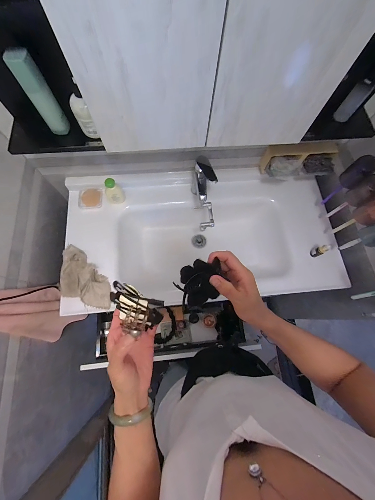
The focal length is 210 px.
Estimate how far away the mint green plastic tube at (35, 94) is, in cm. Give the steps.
Opposite edges: (10, 49), (68, 133)
Real span ~ 22.4 cm
Span in the image = sqrt((68 - 10)**2 + (133 - 49)**2) = 102 px
Depth = focal length * real span / span in the image = 210 * 22.4 / 102 = 46.1 cm
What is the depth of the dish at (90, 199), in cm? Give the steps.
Opposite edges: (79, 198), (102, 198)
Real span ~ 9.0 cm
Span in the image = 102 - 79 = 23 px
Depth = focal length * real span / span in the image = 210 * 9.0 / 23 = 82.2 cm
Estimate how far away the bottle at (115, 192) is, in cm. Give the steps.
Opposite edges: (109, 177), (118, 204)
Real span ~ 10.3 cm
Span in the image = sqrt((118 - 109)**2 + (204 - 177)**2) = 28 px
Depth = focal length * real span / span in the image = 210 * 10.3 / 28 = 77.2 cm
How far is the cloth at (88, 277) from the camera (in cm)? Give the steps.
Opposite edges: (69, 245), (108, 309)
Real span ~ 25.2 cm
Span in the image = sqrt((108 - 69)**2 + (309 - 245)**2) = 75 px
Depth = focal length * real span / span in the image = 210 * 25.2 / 75 = 70.6 cm
